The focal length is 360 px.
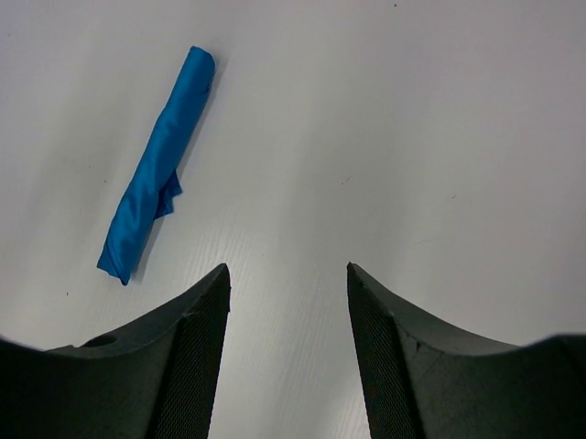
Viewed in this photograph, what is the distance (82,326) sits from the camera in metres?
0.400

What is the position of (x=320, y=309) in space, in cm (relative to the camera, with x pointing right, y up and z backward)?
(2.9, -9.0, -35.9)

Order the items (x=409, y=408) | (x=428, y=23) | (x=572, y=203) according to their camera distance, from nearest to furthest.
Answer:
(x=409, y=408)
(x=572, y=203)
(x=428, y=23)

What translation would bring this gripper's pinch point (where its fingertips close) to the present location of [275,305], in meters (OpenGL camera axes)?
(-0.015, -0.066, -0.218)

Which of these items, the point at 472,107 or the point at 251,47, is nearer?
the point at 472,107

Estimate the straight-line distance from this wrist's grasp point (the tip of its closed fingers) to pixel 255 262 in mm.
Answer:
231

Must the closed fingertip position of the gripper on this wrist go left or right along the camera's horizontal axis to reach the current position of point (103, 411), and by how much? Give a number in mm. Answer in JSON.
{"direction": "left", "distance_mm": 27}

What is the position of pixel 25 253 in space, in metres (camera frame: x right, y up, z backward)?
(-0.319, -0.040, -0.424)

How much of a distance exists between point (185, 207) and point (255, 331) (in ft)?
0.507

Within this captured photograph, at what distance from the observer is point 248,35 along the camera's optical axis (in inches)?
16.12

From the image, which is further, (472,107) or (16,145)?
(16,145)

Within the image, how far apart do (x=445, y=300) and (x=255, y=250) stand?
194 mm

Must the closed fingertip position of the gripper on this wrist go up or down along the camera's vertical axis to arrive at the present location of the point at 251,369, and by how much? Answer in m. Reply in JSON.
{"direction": "down", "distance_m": 0.132}

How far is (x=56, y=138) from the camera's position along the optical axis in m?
0.436

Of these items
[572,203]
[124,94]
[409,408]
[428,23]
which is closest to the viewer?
[409,408]

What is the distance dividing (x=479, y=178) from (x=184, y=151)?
0.312 m

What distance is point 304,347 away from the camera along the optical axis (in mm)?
357

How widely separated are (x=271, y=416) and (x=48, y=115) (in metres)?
0.441

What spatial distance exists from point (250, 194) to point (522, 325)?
0.957ft

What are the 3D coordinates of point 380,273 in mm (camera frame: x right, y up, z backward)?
(88, -53, -353)

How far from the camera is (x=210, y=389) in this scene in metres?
0.111

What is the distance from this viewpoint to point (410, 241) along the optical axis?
0.352 meters

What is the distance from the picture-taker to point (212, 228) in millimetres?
388

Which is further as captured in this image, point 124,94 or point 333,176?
point 124,94

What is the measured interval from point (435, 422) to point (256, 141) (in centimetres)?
35.7

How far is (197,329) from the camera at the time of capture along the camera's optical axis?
0.096 metres

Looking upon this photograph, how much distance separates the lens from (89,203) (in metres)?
0.418
